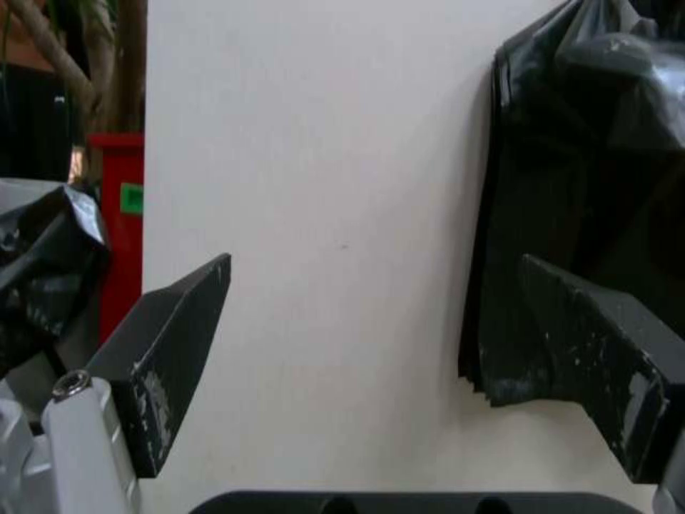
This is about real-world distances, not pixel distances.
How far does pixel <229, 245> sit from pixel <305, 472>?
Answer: about 0.254 metres
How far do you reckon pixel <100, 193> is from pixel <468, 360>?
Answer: about 0.639 metres
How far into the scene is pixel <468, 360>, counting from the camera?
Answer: about 0.409 metres
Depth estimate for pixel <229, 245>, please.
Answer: about 0.458 metres
